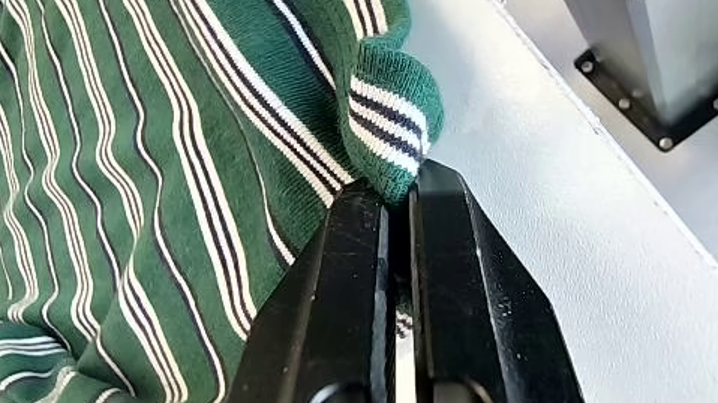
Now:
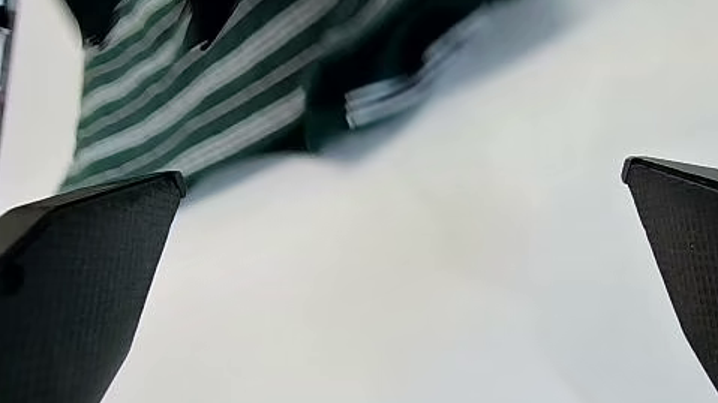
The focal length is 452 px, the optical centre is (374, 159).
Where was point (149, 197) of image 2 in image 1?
on the gripper
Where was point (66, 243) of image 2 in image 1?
on the gripper
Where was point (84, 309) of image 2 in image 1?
on the gripper
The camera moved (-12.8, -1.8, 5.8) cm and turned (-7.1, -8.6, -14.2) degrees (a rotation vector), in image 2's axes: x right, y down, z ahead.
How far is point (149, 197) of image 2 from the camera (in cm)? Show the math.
In image 1: it moves with the camera, so can't triangulate
Depth: about 8.8 cm
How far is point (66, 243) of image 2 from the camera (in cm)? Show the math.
In image 1: it moves with the camera, so can't triangulate
Depth: about 6.5 cm
